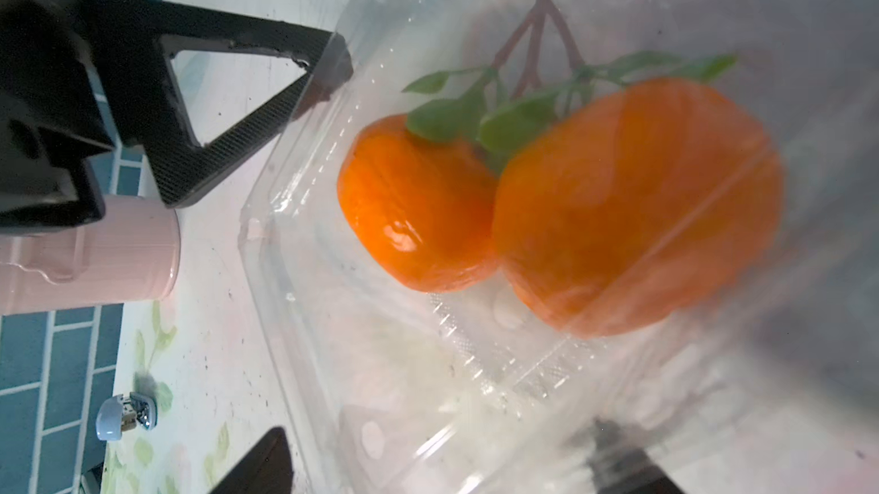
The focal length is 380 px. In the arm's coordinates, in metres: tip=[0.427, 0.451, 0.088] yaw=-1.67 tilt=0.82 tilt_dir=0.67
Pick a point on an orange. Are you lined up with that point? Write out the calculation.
Orange: pixel (416, 188)
Spot straight below the gripper: (538, 374)
Offset right in the picture ≈ -0.015 m
Offset up in the picture ≈ 0.062 m
Picture right, in the arm's axes = (cos(yaw), sin(yaw)) = (cos(-1.67), sin(-1.67)) = (-0.099, -0.995)
Picture up, in the arm's axes = (-sin(yaw), cos(yaw)) = (0.995, -0.099)
Move = offset right × picture right + offset up × picture up = -0.015 × (-0.099, -0.995) + 0.062 × (0.995, -0.099) = (0.063, 0.009) m
New position = tip + move = (0.427, 0.451) + (0.063, 0.009) = (0.490, 0.460) m
Length of the move = √(0.063² + 0.009²) = 0.064 m
Lined up (within 0.02 m)? 0.064 ≥ 0.02, so no
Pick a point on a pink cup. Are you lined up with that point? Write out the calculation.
Pink cup: pixel (108, 262)
Spot straight below the gripper: (538, 374)
Offset right in the picture ≈ -0.333 m
Offset up in the picture ≈ 0.037 m
Picture right, in the arm's axes = (cos(yaw), sin(yaw)) = (cos(-1.67), sin(-1.67)) = (-0.099, -0.995)
Picture up, in the arm's axes = (-sin(yaw), cos(yaw)) = (0.995, -0.099)
Move = offset right × picture right + offset up × picture up = -0.333 × (-0.099, -0.995) + 0.037 × (0.995, -0.099) = (0.070, 0.328) m
New position = tip + move = (0.427, 0.451) + (0.070, 0.328) = (0.497, 0.779) m
Length of the move = √(0.070² + 0.328²) = 0.335 m
Lined up (within 0.02 m)? 0.335 ≥ 0.02, so no
